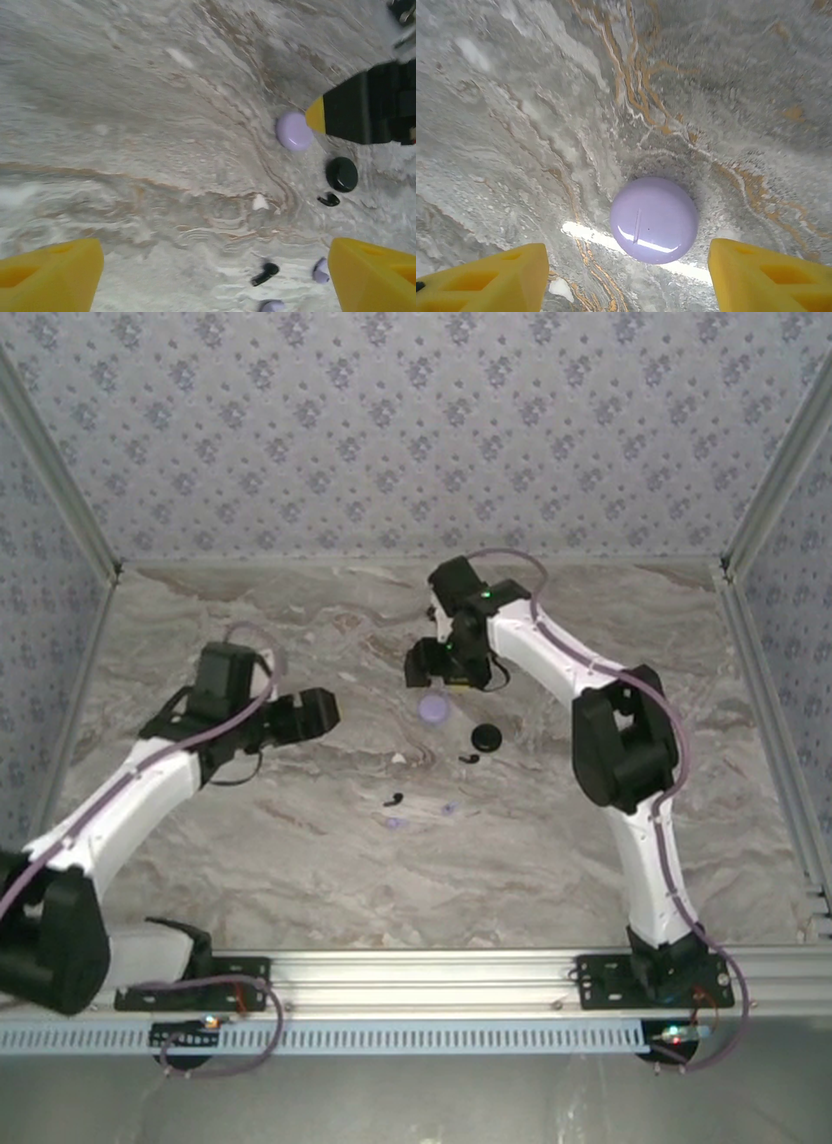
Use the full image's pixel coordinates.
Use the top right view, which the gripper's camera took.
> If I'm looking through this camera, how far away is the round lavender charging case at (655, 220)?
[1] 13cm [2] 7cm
1
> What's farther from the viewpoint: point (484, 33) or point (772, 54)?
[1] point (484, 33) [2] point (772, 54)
1
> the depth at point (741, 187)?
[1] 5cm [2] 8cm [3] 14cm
3
